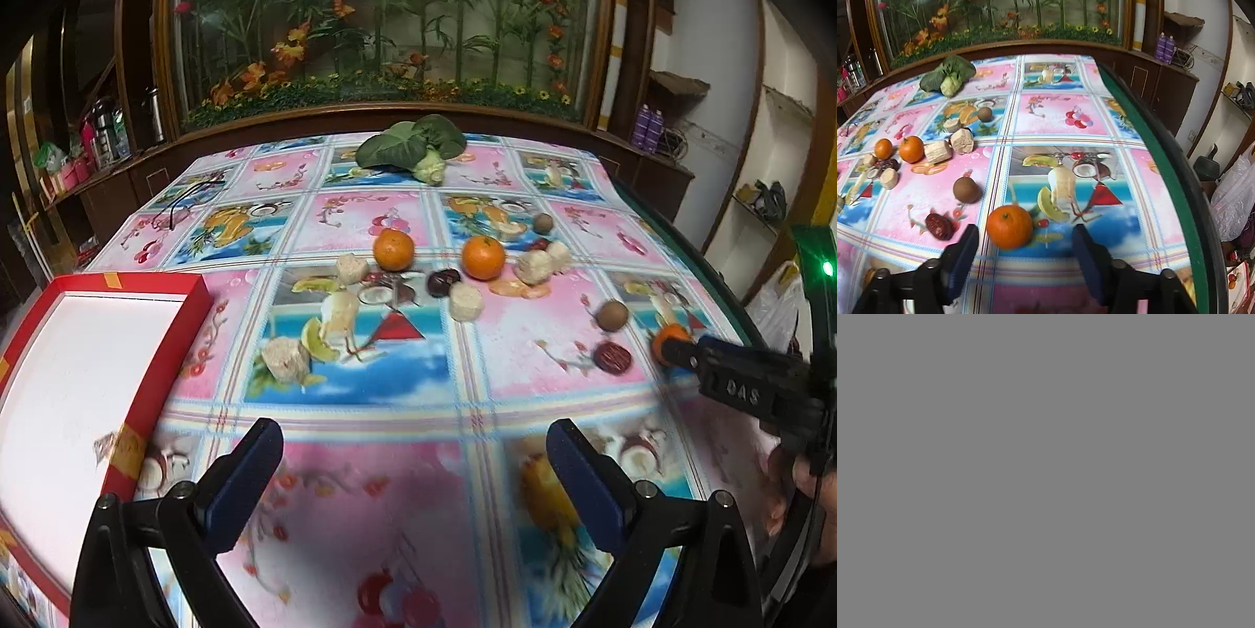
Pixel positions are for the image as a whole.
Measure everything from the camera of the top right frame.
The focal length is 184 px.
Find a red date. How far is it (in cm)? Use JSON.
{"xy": [939, 226], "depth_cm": 13.7}
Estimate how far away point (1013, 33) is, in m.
0.899
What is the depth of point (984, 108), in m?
0.241
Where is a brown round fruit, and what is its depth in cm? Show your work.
Pixel: (965, 189)
Edge pixels: (956, 180), (977, 201)
Size in the image = √((977 - 956)² + (201 - 180)²) = 30 px
Actual size ≈ 2.7 cm
Depth = focal length × actual size / size in the image = 184 × 2.7 / 30 = 16.6 cm
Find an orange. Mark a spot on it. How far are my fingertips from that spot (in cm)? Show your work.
Where the fingertips would meet: pixel (1026, 232), depth ≈ 12.9 cm
Orange: pixel (1010, 227), depth ≈ 11.9 cm
Ahead = object depth - fingertip depth = 11.9 - 12.9 = -1.0 cm
Right of the fingertips ≈ -1.1 cm
Down from the fingertips ≈ -0.6 cm
Total distance = √(ahead² + right² + down²) = √((-1.0)² + (-1.1)² + (-0.6)²) = 1.6 cm
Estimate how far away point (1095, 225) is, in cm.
14.4
